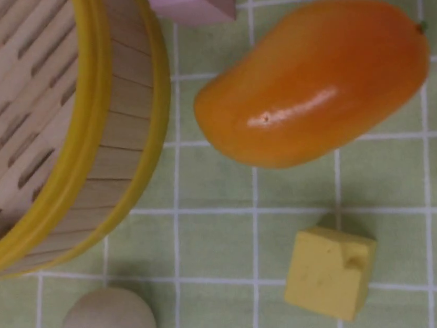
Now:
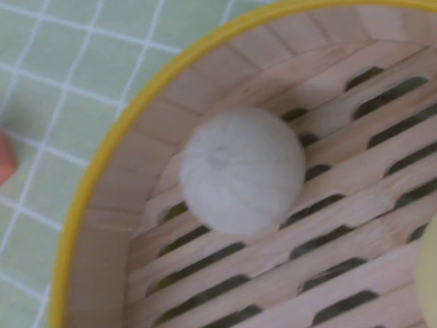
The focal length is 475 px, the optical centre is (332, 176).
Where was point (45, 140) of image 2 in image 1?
out of view
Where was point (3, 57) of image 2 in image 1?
out of view
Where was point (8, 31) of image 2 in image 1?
out of view
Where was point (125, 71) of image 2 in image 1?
out of view
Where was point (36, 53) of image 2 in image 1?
out of view
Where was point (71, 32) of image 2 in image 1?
out of view
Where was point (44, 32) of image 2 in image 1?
out of view
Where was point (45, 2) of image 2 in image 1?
out of view
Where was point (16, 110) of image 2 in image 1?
out of view
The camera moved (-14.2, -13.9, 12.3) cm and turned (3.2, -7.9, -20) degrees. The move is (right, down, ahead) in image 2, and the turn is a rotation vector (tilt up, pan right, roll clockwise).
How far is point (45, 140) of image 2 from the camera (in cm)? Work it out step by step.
In image 1: out of view, so can't triangulate
Depth: about 35.1 cm
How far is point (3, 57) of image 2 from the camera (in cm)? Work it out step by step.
In image 1: out of view, so can't triangulate
Depth: about 39.3 cm
